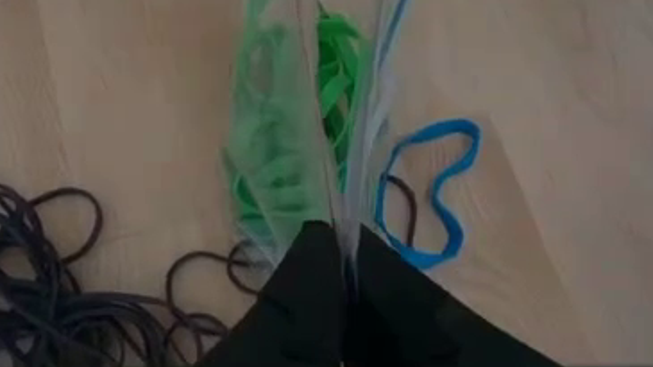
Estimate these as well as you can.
far object the spot at 194,115 vs the spot at 389,274 ... The spot at 194,115.
far object the spot at 641,344 vs the spot at 432,339 ... The spot at 641,344.
far object the spot at 245,283 vs the spot at 423,0 ... The spot at 423,0.
the spot at 254,240 z distance from camera ... 22.3 centimetres.
